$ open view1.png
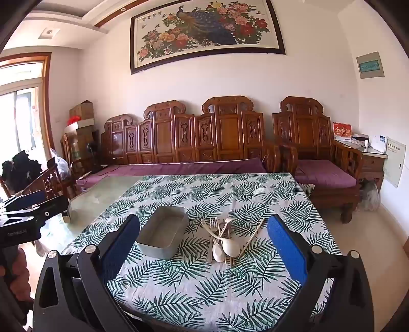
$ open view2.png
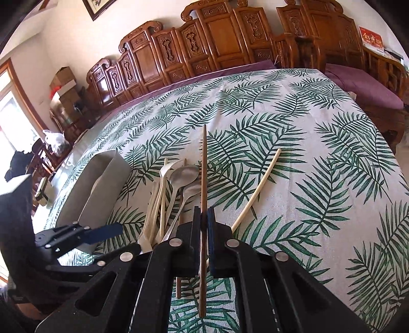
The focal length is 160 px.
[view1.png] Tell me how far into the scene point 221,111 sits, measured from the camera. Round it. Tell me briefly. Approximately 151 centimeters.
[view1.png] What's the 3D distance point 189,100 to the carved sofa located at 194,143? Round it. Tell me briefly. approx 48 centimeters
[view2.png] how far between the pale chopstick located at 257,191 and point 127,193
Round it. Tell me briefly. Estimated: 22 centimeters.
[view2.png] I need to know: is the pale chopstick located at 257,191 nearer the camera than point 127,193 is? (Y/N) Y
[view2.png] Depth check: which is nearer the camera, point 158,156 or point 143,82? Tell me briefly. Looks like point 158,156.
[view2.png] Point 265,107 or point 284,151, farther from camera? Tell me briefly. My answer is point 265,107.
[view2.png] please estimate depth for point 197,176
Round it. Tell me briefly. Around 23 centimeters.
